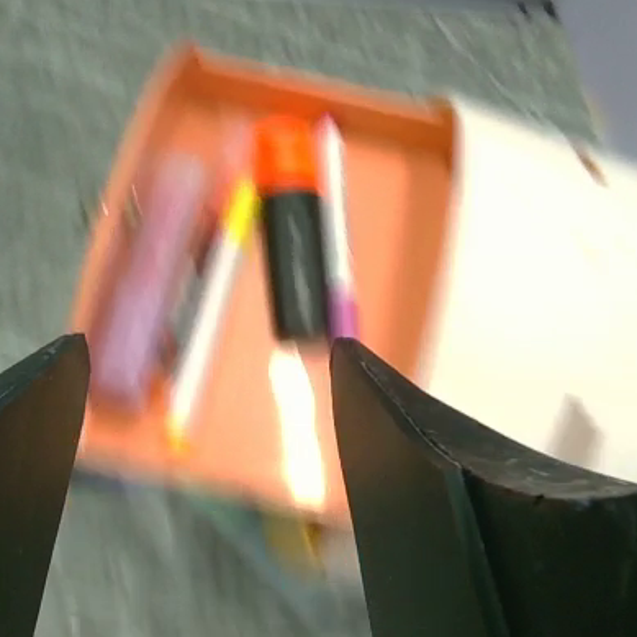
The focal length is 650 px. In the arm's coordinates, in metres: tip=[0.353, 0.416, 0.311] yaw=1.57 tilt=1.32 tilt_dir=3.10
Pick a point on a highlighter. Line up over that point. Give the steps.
Highlighter: pixel (287, 172)
Going straight down, the gripper lands at: (174, 441)
Error right in the picture: about 0.047 m
Error up in the picture: about 0.122 m
Picture right, in the arm's axes = (cos(yaw), sin(yaw)) = (cos(1.57), sin(1.57)) = (0.001, 1.000)
Picture up, in the arm's axes = (-sin(yaw), cos(yaw)) = (-1.000, 0.001)
Move = error right * picture right + error up * picture up = 0.047 * (0.001, 1.000) + 0.122 * (-1.000, 0.001) = (-0.122, 0.047) m
Goal = tip + move = (0.353, 0.416) + (-0.122, 0.047) = (0.231, 0.463) m
Length of the move = sqrt((-0.122)^2 + 0.047^2) = 0.131 m
Lined up to begin with (within 0.02 m)? 0.131 >= 0.02, so no
